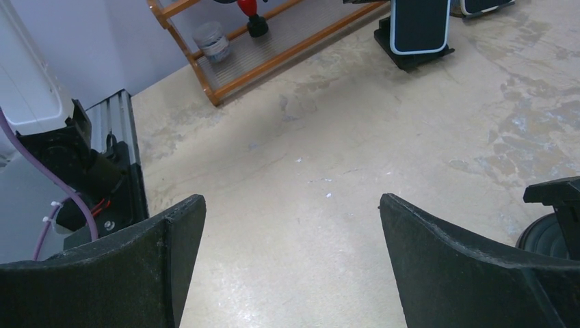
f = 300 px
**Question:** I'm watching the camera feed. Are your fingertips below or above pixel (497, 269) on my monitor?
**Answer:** above

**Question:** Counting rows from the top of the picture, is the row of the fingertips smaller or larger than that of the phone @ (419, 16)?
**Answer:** larger

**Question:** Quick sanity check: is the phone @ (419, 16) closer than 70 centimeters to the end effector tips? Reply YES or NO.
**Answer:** YES

